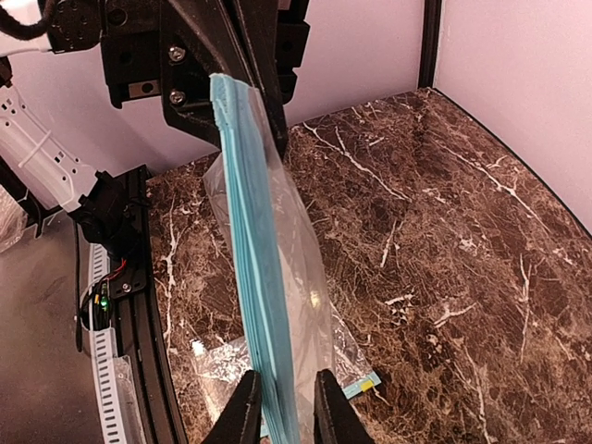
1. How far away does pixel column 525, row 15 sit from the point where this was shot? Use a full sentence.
From where the picture was taken, pixel column 525, row 15 is about 372 mm away.
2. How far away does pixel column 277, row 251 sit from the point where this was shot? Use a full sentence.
From where the picture was taken, pixel column 277, row 251 is about 87 mm away.
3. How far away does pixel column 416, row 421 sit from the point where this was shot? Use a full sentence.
From where the picture was taken, pixel column 416, row 421 is about 295 mm away.
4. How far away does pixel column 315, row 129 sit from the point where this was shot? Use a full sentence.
From where the picture was taken, pixel column 315, row 129 is about 626 mm away.
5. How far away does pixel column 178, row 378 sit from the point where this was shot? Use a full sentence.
From where the picture was taken, pixel column 178, row 378 is about 363 mm away.
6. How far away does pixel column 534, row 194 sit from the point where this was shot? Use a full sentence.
From where the picture was taken, pixel column 534, row 194 is about 454 mm away.
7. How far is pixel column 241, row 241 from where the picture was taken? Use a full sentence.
The distance from the camera to pixel column 241, row 241 is 82 mm.
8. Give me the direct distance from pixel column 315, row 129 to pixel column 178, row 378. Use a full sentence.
Pixel column 315, row 129 and pixel column 178, row 378 sit about 513 mm from each other.
